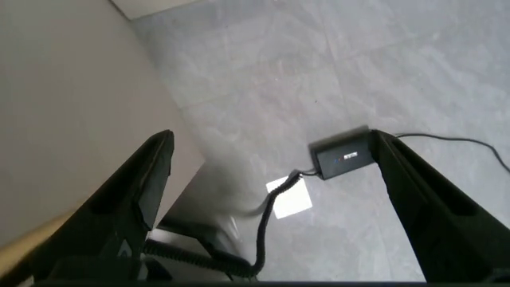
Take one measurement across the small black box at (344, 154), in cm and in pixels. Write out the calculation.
Real span ≈ 12.0 cm
Edge pixels: (337, 135), (350, 171)
Span in pixels = √((350 − 337)² + (171 − 135)²) = 38 px
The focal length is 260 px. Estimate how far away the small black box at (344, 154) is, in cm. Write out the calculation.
Depth = focal length × real span ÷ span in pixels = 260 × 12.0 ÷ 38 = 82.1 cm
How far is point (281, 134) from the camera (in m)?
0.822
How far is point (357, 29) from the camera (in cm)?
82.5
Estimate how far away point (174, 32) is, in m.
0.752
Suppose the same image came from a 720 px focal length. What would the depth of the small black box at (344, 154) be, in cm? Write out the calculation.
Depth = focal length × real span ÷ span in pixels = 720 × 12.0 ÷ 38 = 227.4 cm
